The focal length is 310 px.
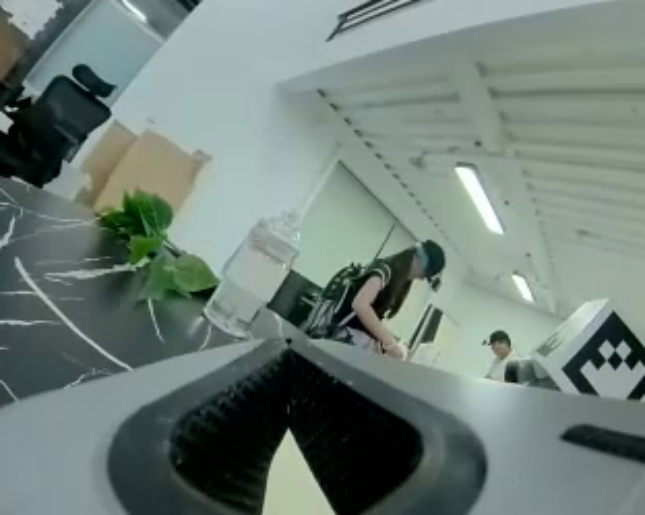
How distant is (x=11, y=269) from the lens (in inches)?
7.64

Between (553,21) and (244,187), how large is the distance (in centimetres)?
294.3

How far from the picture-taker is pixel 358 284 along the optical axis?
1.864 m

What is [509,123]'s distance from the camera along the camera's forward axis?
7.168 feet

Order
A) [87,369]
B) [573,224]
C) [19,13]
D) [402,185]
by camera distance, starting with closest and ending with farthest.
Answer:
[87,369], [19,13], [573,224], [402,185]

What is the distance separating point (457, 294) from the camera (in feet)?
20.413

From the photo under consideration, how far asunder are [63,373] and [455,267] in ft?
21.035

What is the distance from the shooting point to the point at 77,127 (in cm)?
150.7

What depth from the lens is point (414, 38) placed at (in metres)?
1.632

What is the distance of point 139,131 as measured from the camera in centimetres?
238.4

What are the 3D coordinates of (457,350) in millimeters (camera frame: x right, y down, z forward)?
(2560, 1817, 5873)

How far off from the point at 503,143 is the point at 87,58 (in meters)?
3.853

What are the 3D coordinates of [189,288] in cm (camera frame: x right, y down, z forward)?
(-19.3, 5.0, 43.7)

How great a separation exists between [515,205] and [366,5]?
2.708m

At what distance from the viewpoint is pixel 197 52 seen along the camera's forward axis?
7.878 ft

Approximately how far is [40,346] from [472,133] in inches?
125.10

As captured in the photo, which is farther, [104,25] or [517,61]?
[104,25]

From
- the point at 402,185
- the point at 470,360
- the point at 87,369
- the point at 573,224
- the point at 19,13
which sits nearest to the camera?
the point at 87,369

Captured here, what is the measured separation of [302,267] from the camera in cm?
419.0

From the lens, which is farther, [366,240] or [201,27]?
[366,240]

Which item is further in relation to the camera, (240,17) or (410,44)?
(240,17)

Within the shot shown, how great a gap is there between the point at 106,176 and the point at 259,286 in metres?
2.738

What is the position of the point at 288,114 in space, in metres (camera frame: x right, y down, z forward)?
(-0.363, -1.577, 3.197)
